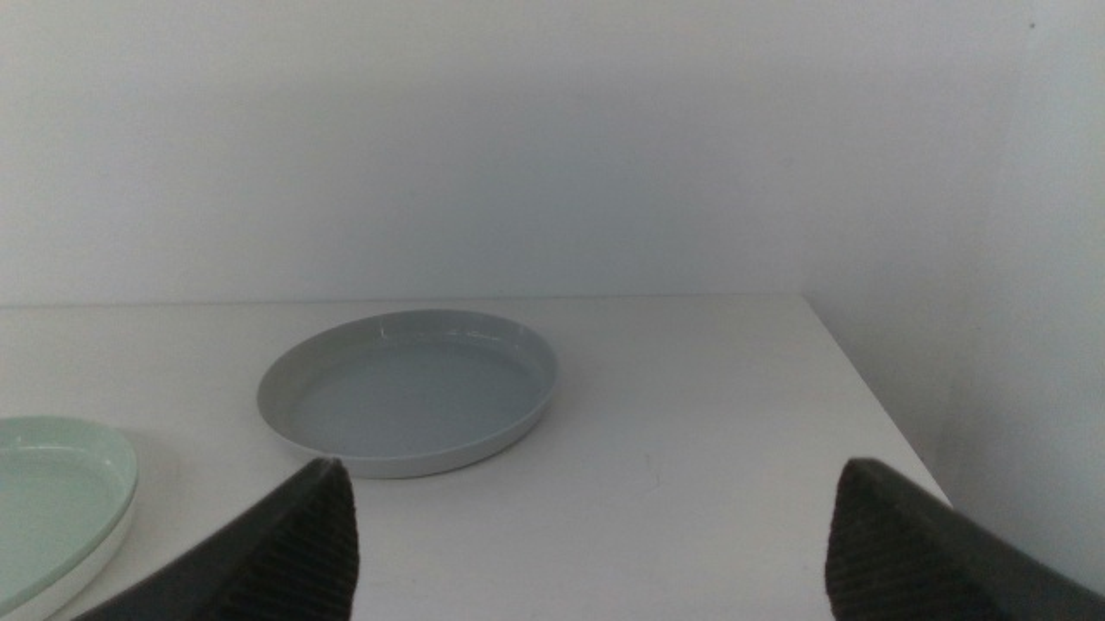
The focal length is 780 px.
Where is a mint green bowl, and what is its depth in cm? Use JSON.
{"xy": [66, 457], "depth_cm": 44.3}
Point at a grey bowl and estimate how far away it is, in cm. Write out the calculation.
Pixel: (411, 390)
Endpoints: (260, 412), (555, 375)
Span in the image = sqrt((555 - 260)^2 + (412 - 375)^2) = 297 px
True span ≈ 18.2 cm
Depth = focal length * true span / span in the image = 780 * 18.2 / 297 = 47.8 cm
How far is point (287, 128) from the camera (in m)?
0.59
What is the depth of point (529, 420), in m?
0.46
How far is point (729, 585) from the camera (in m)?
0.35
